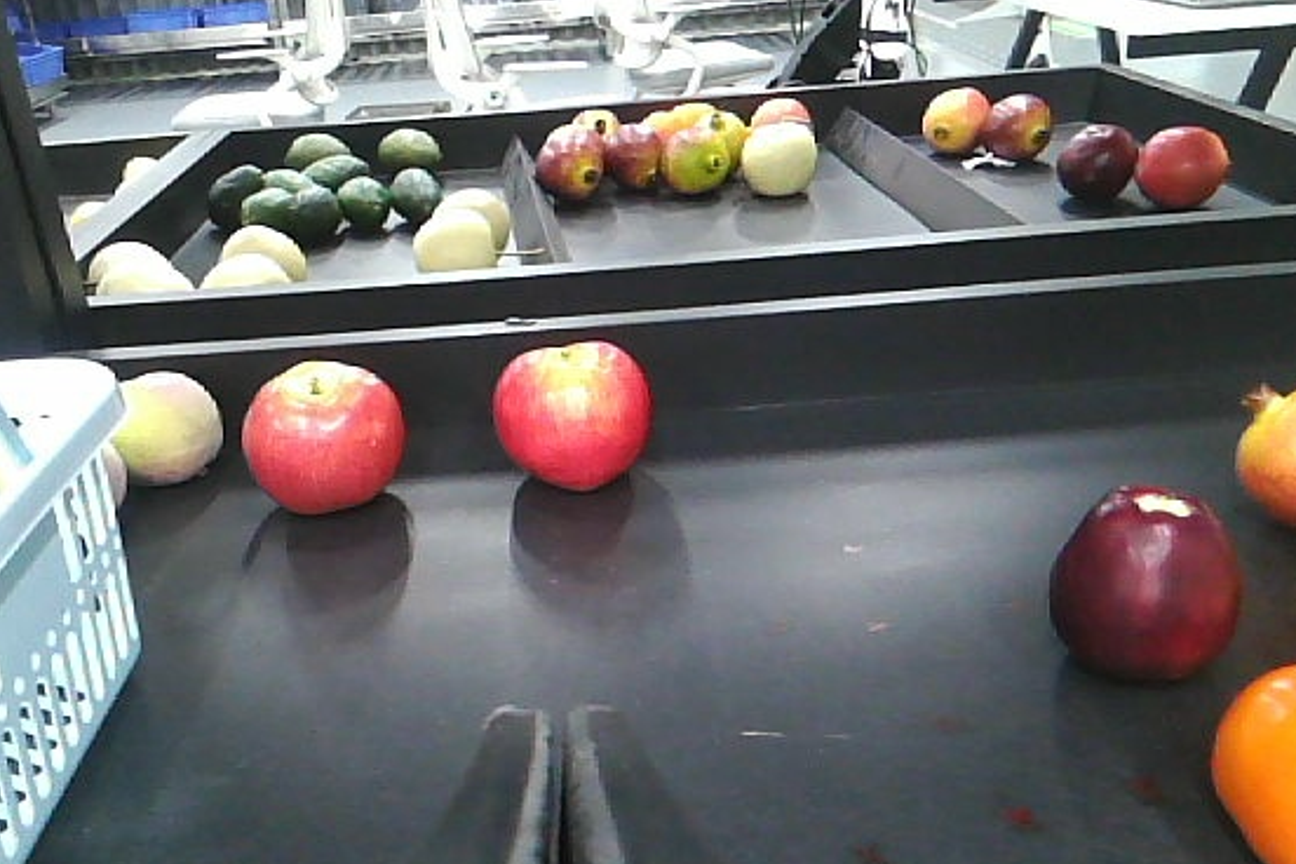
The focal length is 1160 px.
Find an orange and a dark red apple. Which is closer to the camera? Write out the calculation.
Orange: pixel (1261, 743), depth ≈ 41.9 cm
Dark red apple: pixel (1149, 583), depth ≈ 49.6 cm
Compare the depths: 41.9 < 49.6
Closer to the camera: orange
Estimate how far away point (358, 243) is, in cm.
128.8
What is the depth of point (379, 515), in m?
0.735
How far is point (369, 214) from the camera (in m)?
1.304
